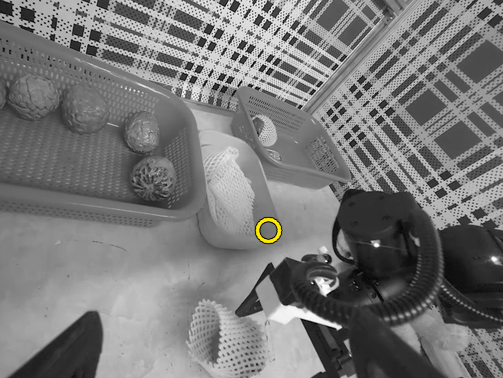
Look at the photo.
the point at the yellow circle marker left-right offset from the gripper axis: right 8.5 cm
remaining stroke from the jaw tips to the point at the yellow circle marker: 35.2 cm
